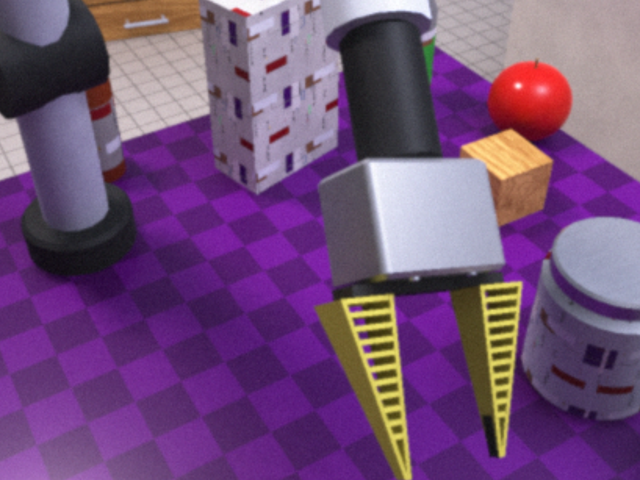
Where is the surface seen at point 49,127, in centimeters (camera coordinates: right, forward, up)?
(-19.6, 58.9, 8.2)

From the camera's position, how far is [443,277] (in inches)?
15.31

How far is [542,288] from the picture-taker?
0.540 metres

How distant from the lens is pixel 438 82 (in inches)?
35.07

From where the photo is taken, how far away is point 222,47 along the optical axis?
0.670 m

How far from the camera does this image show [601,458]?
54.4cm

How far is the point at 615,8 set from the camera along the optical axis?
0.879m

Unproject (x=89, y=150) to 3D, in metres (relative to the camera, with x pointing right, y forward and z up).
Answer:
(-0.176, 0.624, 0.068)

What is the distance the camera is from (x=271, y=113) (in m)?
0.705

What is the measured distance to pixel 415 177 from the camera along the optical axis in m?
0.374

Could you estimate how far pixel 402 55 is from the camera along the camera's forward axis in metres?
0.387
